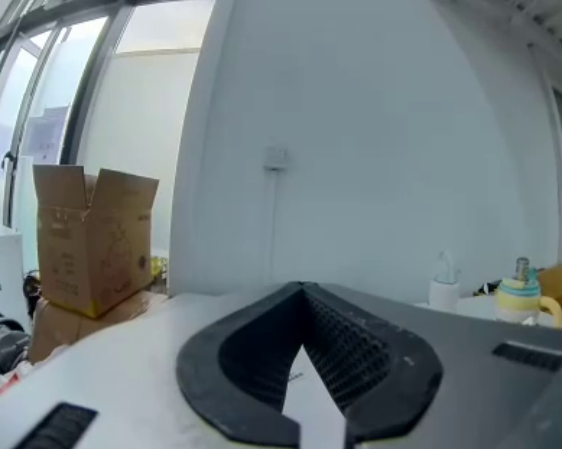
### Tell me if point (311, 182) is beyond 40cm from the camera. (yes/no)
Yes

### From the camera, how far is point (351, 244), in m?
0.801m

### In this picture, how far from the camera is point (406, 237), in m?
0.802m

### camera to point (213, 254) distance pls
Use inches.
31.4in

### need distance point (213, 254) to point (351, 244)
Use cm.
51.3cm

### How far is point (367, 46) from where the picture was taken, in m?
0.719m

